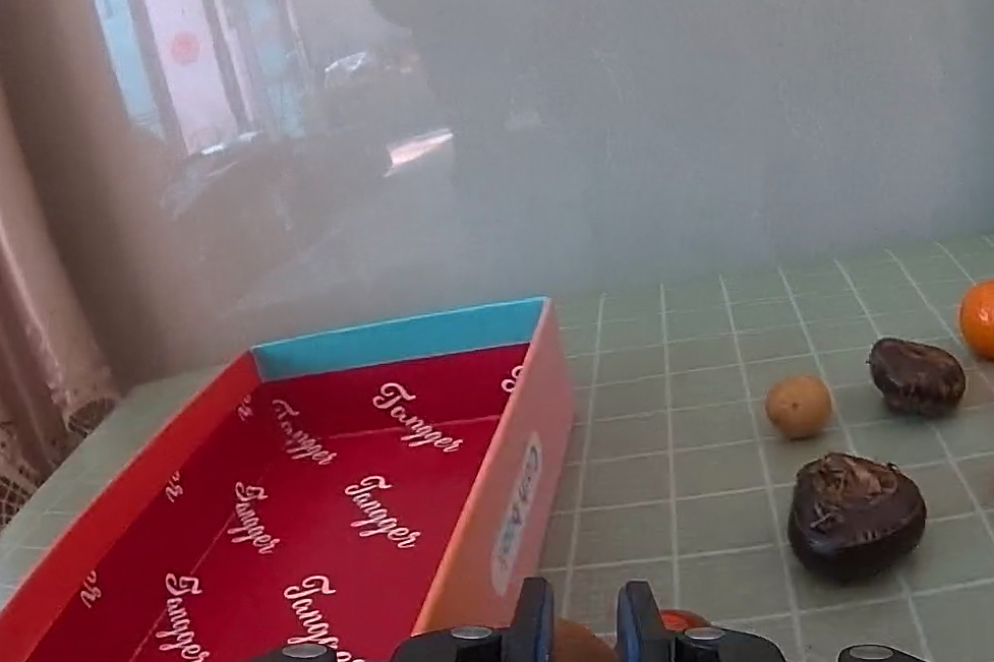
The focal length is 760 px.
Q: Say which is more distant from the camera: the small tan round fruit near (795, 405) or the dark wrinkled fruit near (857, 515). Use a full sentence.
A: Comparing the small tan round fruit near (795, 405) with the dark wrinkled fruit near (857, 515), the object at greater depth is the small tan round fruit.
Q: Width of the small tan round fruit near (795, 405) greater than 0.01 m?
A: Yes.
